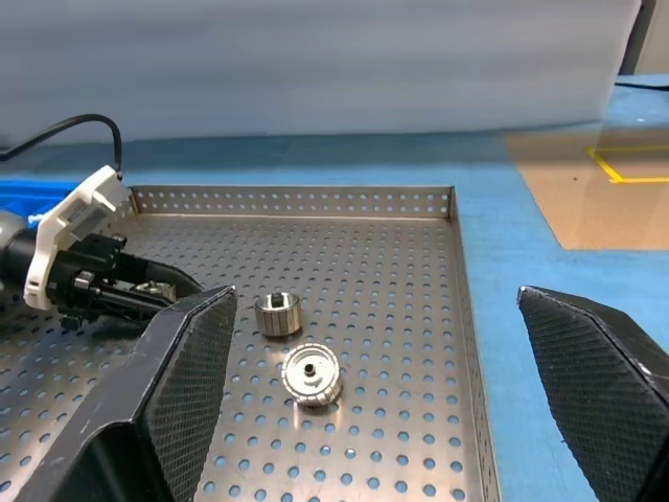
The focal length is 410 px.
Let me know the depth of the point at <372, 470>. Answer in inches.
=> 8.8 inches
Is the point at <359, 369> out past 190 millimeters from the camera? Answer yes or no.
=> yes
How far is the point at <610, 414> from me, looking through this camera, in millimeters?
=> 69 millimeters
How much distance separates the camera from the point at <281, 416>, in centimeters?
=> 25.5 centimeters
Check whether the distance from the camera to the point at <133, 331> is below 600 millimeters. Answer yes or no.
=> yes
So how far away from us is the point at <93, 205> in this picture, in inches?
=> 11.0 inches
